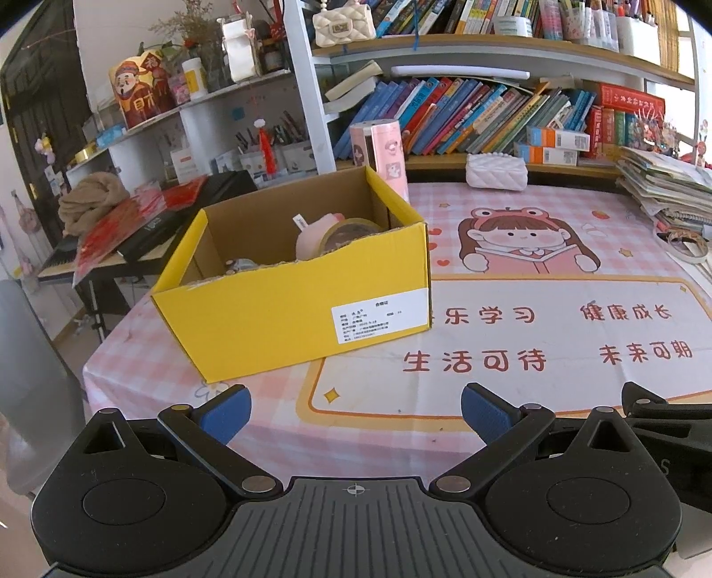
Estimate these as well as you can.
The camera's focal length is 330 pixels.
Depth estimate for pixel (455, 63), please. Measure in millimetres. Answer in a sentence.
In this image, the depth of pixel (455, 63) is roughly 598 millimetres.

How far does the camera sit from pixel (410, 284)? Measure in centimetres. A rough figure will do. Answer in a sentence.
From the lens, pixel (410, 284) is about 29 centimetres away.

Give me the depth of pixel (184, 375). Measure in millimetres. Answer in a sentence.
Seen from the camera, pixel (184, 375) lies at a depth of 326 millimetres.

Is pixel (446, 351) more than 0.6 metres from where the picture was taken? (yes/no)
no

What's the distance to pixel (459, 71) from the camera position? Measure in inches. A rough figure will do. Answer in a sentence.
The depth of pixel (459, 71) is 22 inches.

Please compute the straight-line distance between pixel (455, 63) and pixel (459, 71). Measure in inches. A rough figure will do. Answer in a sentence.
Pixel (455, 63) and pixel (459, 71) sit about 3 inches from each other.

